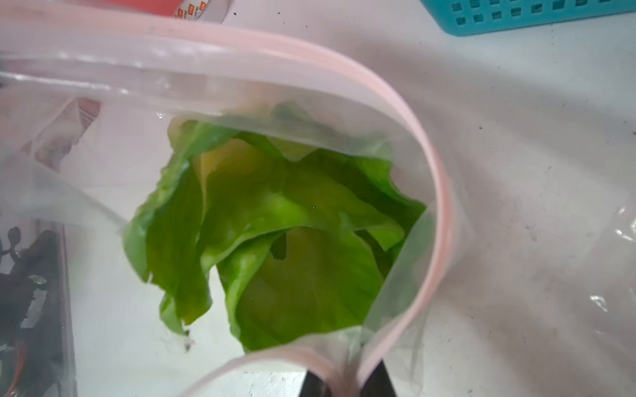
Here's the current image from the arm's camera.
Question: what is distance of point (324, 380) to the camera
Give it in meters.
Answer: around 0.079 meters

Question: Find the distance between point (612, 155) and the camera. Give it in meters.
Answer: around 0.146 meters

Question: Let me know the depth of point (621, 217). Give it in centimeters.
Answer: around 13.7 centimeters

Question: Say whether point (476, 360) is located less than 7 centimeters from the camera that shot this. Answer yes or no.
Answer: no

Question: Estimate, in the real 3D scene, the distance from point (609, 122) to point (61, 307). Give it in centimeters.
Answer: around 47.5 centimeters

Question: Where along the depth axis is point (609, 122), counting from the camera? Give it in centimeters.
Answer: around 15.2 centimeters

